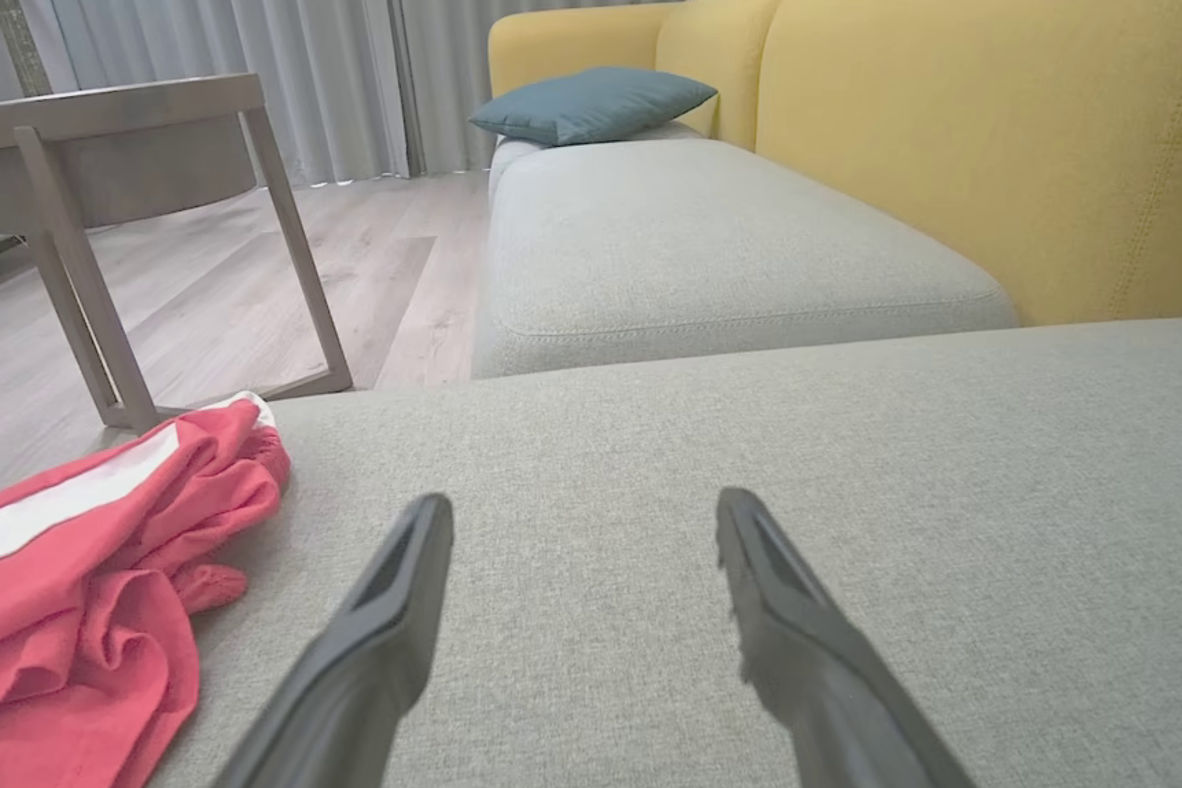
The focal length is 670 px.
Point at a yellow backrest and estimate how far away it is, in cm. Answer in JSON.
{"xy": [1138, 106], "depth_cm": 56.3}
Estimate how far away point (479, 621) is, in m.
0.267
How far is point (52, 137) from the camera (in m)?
0.757
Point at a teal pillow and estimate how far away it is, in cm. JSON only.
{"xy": [596, 106], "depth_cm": 159.2}
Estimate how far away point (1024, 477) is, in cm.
31.2
